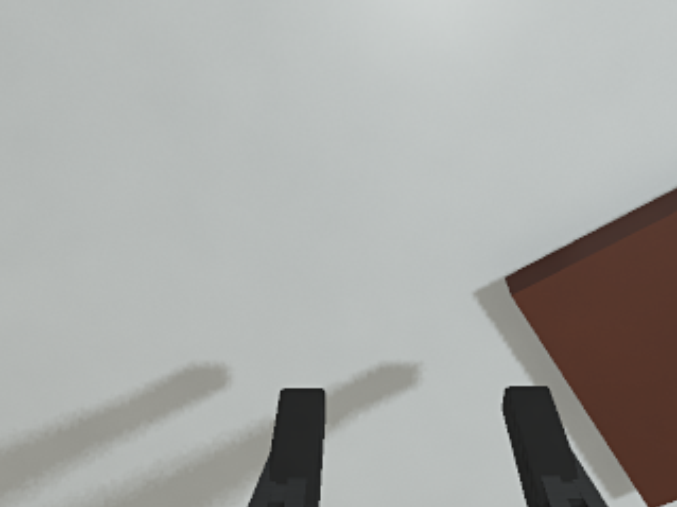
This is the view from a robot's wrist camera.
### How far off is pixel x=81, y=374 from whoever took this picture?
17.1 cm.

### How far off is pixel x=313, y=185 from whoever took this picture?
14.2 cm.

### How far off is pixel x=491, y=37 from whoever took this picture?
12.4 cm.

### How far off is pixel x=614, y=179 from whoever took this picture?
13.8 cm.

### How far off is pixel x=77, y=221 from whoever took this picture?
14.8 cm.

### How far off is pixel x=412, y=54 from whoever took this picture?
12.6 cm.

